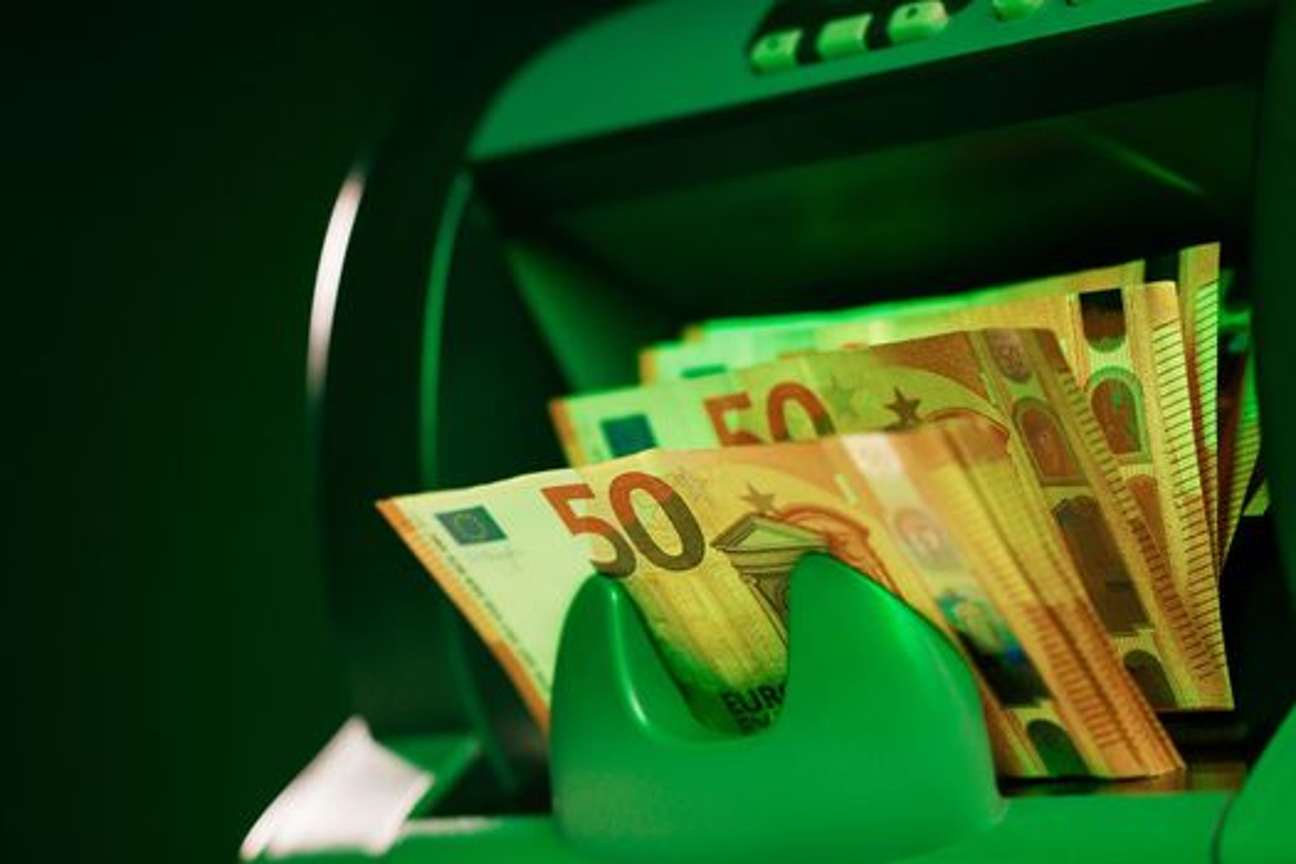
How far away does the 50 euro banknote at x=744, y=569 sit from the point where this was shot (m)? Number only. 0.433
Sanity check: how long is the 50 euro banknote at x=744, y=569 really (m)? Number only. 0.144
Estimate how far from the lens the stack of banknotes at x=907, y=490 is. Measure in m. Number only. 0.405
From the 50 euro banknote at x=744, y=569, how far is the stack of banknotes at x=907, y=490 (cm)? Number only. 4.3
